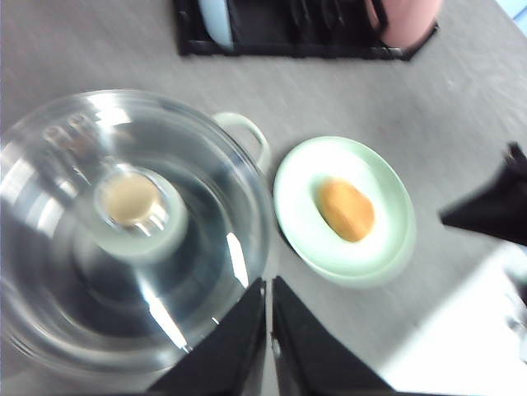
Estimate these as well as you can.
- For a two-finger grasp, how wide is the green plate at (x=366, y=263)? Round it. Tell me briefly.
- The physical width of the green plate at (x=366, y=263) comes out to 0.23 m.
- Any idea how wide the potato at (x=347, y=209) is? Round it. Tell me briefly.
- The true width of the potato at (x=347, y=209) is 0.06 m.
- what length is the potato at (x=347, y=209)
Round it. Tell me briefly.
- At full length, the potato at (x=347, y=209) measures close to 0.09 m.
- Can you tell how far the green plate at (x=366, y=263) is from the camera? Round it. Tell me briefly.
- The green plate at (x=366, y=263) is at a depth of 0.52 m.
